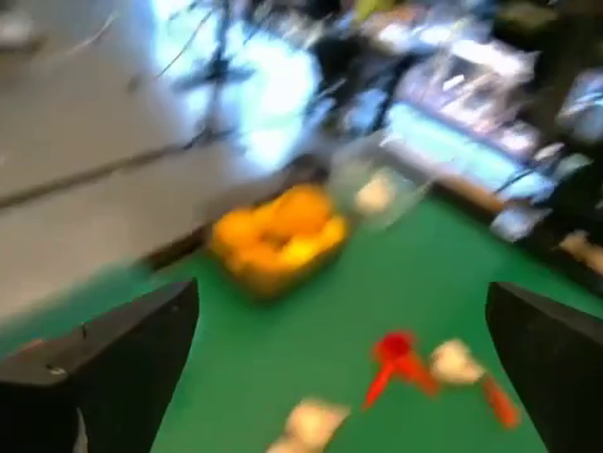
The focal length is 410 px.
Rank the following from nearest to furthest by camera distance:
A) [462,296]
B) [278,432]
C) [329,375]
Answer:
1. [278,432]
2. [329,375]
3. [462,296]

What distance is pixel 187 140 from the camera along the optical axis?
2.26 meters

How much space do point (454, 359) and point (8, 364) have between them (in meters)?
0.47

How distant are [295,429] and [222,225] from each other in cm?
23.5

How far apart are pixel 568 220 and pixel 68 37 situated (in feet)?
10.81

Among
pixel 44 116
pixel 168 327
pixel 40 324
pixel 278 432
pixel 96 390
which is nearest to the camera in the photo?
pixel 96 390

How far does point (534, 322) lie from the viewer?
0.278 ft

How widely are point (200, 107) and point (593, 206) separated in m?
2.35

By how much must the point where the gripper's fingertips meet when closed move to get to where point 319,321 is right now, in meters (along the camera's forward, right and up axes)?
(0.386, 0.013, -0.095)

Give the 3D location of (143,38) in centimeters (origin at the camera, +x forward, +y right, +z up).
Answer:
(315.5, -123.0, 146.6)

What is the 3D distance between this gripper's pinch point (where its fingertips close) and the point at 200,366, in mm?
345

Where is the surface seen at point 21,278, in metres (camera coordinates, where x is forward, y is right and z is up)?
(1.361, -0.952, -0.178)

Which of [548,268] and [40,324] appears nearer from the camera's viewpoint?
[40,324]

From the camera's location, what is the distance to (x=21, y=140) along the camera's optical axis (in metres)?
1.90

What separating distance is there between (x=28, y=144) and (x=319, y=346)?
6.557 feet

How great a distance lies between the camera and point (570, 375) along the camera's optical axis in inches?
2.96

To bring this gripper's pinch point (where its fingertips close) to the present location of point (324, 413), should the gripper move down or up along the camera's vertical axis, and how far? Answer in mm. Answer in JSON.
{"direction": "down", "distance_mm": 152}

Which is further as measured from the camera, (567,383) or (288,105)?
(288,105)

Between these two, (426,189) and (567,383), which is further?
(426,189)

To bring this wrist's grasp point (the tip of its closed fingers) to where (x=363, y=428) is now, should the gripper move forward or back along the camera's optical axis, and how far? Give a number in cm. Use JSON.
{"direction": "forward", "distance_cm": 29.7}

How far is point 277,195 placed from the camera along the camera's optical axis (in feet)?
1.95

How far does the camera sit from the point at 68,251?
4.906 ft

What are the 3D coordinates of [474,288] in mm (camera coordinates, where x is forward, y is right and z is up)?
(621, 264, -95)

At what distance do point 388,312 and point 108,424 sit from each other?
0.50 m

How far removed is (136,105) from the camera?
7.867ft

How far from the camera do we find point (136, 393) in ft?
0.25

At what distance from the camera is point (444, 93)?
9.527ft
